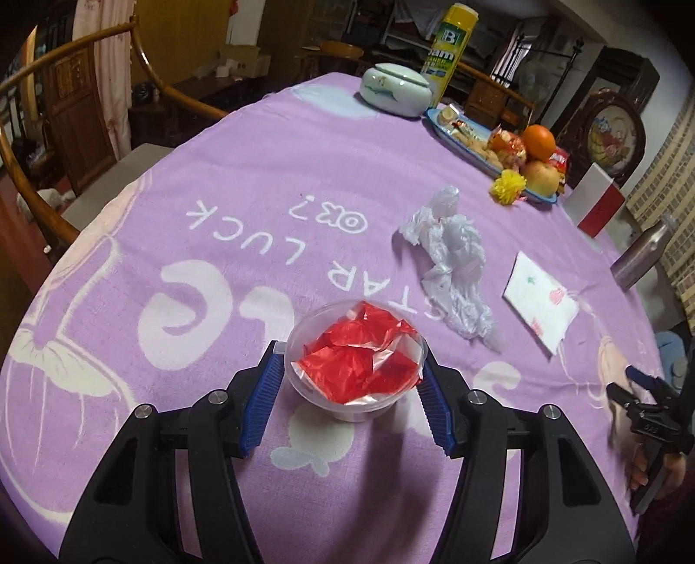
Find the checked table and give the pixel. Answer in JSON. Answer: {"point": null}
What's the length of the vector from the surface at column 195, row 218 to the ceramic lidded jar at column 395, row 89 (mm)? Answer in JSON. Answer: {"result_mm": 405}
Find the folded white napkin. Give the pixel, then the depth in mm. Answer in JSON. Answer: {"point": [541, 300], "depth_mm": 212}
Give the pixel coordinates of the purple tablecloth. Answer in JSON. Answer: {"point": [217, 173]}
